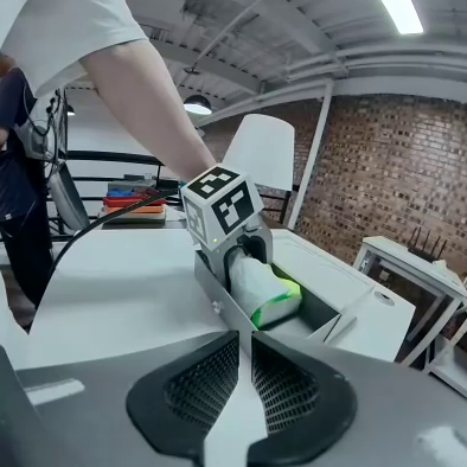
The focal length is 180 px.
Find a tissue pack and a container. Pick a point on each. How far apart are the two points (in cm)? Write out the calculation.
Tissue pack: pixel (263, 289), depth ≈ 24.0 cm
Container: pixel (340, 319), depth ≈ 23.0 cm
Offset across the image ≈ 12.2 cm
Depth offset = 24.0 − 23.0 = 1.0 cm
Distance = √(offset across the image² + depth offset²) = √(12.2² + 1.0²) = 12.2 cm
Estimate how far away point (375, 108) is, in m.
1.534
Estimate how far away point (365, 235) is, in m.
1.835
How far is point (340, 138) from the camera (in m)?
1.951
